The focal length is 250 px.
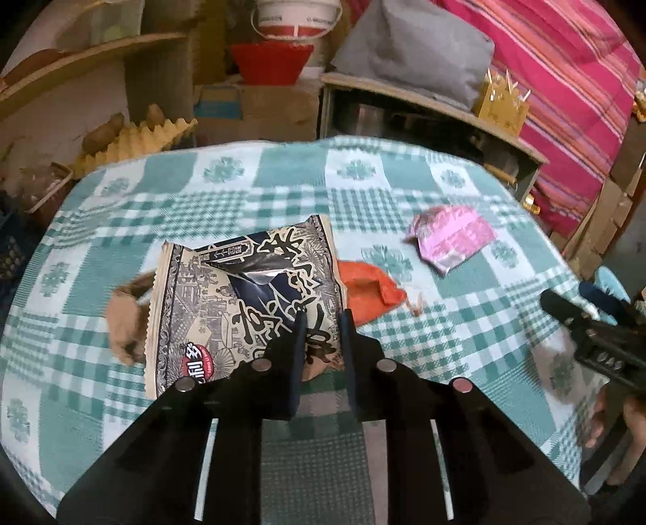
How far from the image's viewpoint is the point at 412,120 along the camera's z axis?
0.843m

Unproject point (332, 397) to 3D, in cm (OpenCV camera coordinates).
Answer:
(0.5, 7.7, 12.3)

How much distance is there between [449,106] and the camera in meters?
0.565

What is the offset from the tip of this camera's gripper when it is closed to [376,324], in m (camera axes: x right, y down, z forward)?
(0.036, 0.010, 0.027)

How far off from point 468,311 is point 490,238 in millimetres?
110

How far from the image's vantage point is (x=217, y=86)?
49.2 centimetres

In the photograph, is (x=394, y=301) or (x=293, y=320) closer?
(x=293, y=320)

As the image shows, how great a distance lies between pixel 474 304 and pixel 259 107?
600 millimetres

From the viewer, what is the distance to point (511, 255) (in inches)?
8.95

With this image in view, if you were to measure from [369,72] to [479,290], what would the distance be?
0.794 meters

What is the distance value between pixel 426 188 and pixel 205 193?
0.263m

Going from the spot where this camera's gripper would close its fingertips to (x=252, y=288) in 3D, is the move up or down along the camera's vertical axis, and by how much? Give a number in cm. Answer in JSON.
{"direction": "up", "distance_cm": 1.9}

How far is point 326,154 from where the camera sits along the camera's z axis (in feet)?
0.962

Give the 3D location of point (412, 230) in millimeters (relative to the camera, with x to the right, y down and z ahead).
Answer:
(86, -25, 228)

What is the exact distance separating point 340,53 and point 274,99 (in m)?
0.386

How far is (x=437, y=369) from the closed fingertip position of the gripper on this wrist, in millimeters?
83

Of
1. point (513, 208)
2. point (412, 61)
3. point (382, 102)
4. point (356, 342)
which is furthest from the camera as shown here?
point (382, 102)

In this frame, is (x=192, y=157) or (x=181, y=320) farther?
(x=192, y=157)

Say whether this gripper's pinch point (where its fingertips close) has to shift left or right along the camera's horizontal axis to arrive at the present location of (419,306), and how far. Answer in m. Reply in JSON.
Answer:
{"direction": "right", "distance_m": 0.071}

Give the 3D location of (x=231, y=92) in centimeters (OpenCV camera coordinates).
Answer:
(-23.2, -41.7, 49.9)

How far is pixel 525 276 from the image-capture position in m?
0.207

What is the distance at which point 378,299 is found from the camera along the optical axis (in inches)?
6.21

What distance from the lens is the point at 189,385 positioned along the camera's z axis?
0.197 ft

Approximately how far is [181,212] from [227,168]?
0.276ft

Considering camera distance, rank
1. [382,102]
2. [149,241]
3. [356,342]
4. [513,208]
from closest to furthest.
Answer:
[356,342], [149,241], [513,208], [382,102]

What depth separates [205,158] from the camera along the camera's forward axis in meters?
0.265

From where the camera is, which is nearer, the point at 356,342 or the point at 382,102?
the point at 356,342
